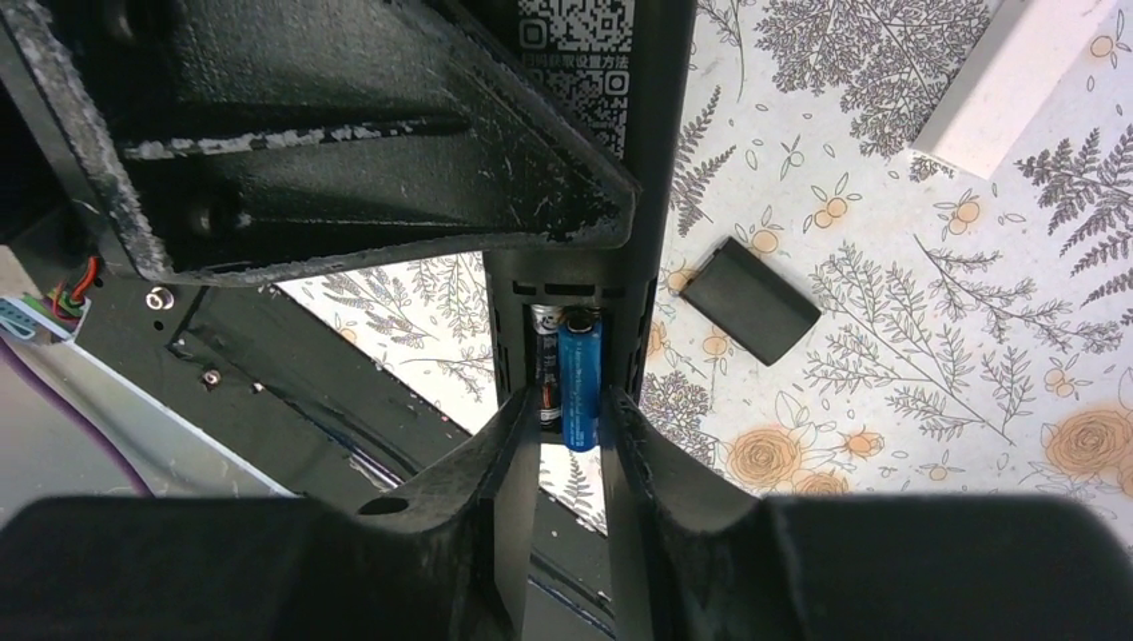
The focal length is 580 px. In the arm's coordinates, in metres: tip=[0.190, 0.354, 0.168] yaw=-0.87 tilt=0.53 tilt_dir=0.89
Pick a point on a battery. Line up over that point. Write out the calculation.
Battery: at (580, 330)
Going straight down, the gripper lands at: (568, 398)
Offset right in the image: about 0.004 m
Offset up in the image: about 0.022 m
Image right, in the arm's axes = (cos(yaw), sin(yaw)) = (cos(-0.87), sin(-0.87)) = (0.645, -0.764)
Image up, in the arm's axes = (-sin(yaw), cos(yaw)) = (0.764, 0.645)
Move = offset right * image right + offset up * image up = 0.004 * (0.645, -0.764) + 0.022 * (0.764, 0.645) = (0.019, 0.011) m
Goal = tip + move = (0.190, 0.354) + (0.019, 0.011) = (0.209, 0.365) m
Distance to move = sqrt(0.019^2 + 0.011^2) = 0.022 m
Lined up to begin with (within 0.02 m)? 0.022 >= 0.02, so no
